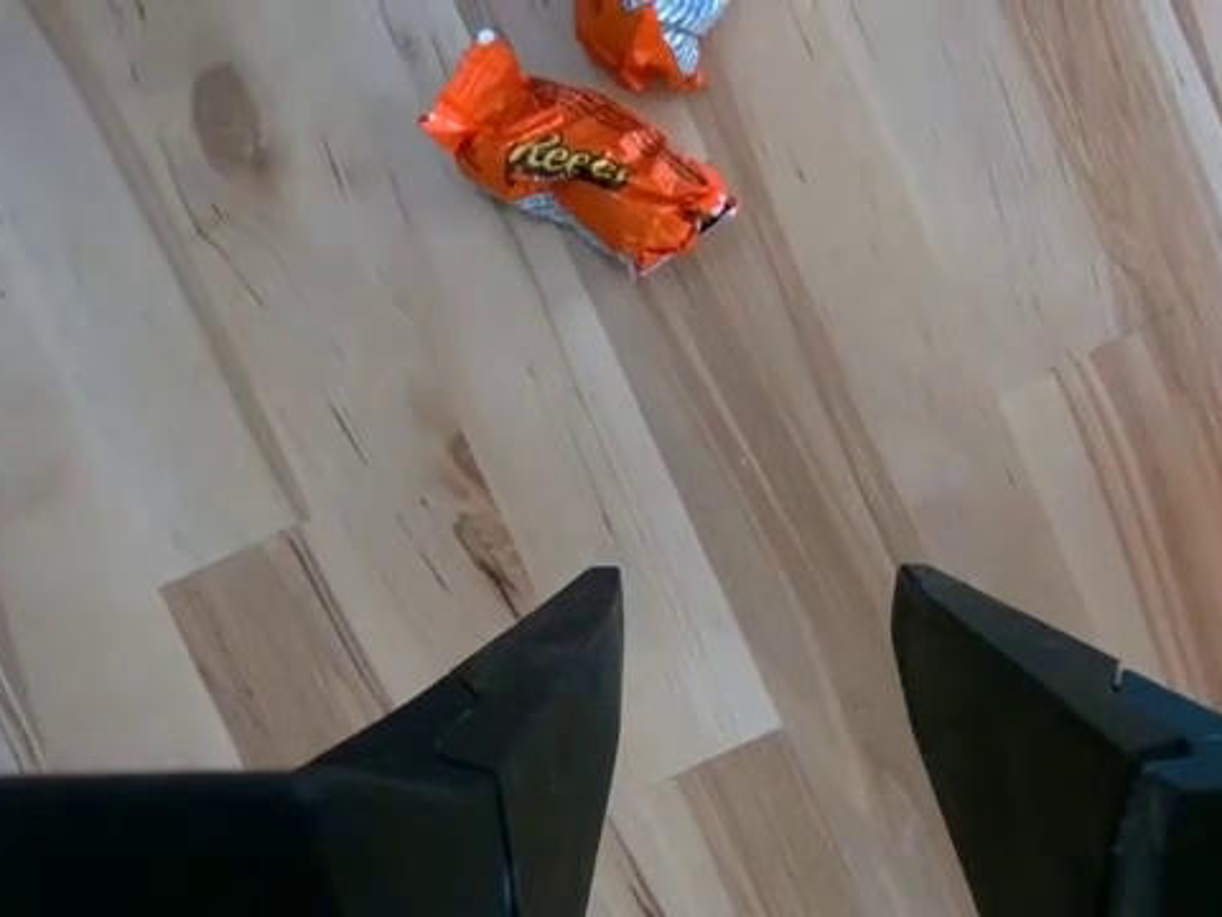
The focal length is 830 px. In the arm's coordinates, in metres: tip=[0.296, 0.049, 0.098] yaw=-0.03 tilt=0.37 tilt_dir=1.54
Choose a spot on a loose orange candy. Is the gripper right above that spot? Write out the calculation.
Loose orange candy: pixel (581, 174)
Where the gripper would land: (734, 531)
Gap right in the picture: about -0.038 m
Gap up in the picture: about 0.087 m
Picture right, in the arm's axes = (cos(yaw), sin(yaw)) = (cos(-0.03), sin(-0.03)) = (1.000, -0.030)
Picture up, in the arm's axes = (-sin(yaw), cos(yaw)) = (0.030, 1.000)
Move = gap right * picture right + gap up * picture up = -0.038 * (1.000, -0.030) + 0.087 * (0.030, 1.000) = (-0.035, 0.088) m
Target = tip + move = (0.296, 0.049) + (-0.035, 0.088) = (0.261, 0.137) m
Distance to move = sqrt((-0.035)^2 + 0.088^2) = 0.095 m
Lined up (within 0.02 m)? 0.095 >= 0.02, so no
